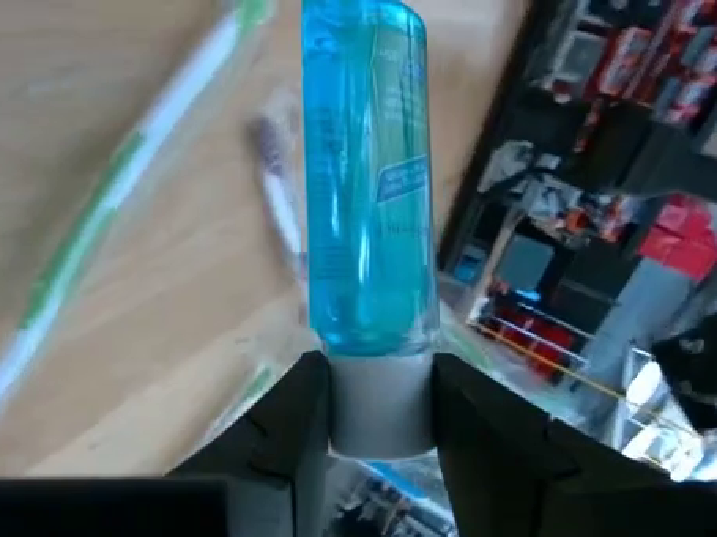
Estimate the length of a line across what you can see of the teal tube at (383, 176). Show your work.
Physical span: about 2.5 cm
Opposite edges: (306, 179), (429, 175)
Span in the image = sqrt((429 - 306)^2 + (179 - 175)^2) = 123 px
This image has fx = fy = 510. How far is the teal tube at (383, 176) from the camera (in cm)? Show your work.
Distance = focal length * physical span / span in the image = 510 * 2.5 / 123 = 10.4 cm
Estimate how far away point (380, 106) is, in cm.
9.8
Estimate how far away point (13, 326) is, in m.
0.140
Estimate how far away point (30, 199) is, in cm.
12.7
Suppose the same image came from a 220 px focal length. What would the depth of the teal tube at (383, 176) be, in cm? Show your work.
Distance = focal length * physical span / span in the image = 220 * 2.5 / 123 = 4.5 cm
